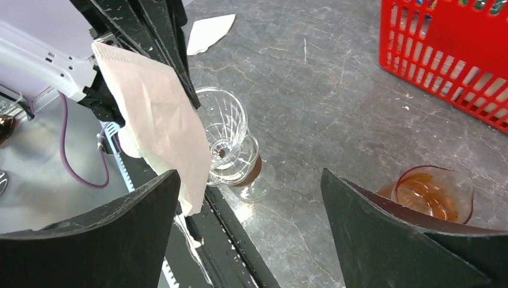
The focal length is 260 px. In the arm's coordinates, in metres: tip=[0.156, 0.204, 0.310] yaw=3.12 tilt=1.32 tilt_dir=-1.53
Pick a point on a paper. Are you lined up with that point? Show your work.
Paper: pixel (163, 136)
Spot straight below the gripper: (299, 230)
Offset right in the image ≈ -0.050 m
Offset up in the image ≈ 0.023 m
Image right, in the arm's axes = (cos(yaw), sin(yaw)) = (cos(3.12), sin(3.12)) = (-1.000, 0.022)
Image up, in the arm's axes = (-sin(yaw), cos(yaw)) = (-0.022, -1.000)
Move = offset right · image right + offset up · image up = -0.050 · (-1.000, 0.022) + 0.023 · (-0.022, -1.000) = (0.049, -0.024) m
Goal = tip + move = (0.156, 0.204) + (0.049, -0.024) = (0.205, 0.180) m
Length of the move = √(0.049² + (-0.024)²) = 0.055 m
Lined up (within 0.02 m)? 0.055 ≥ 0.02, so no
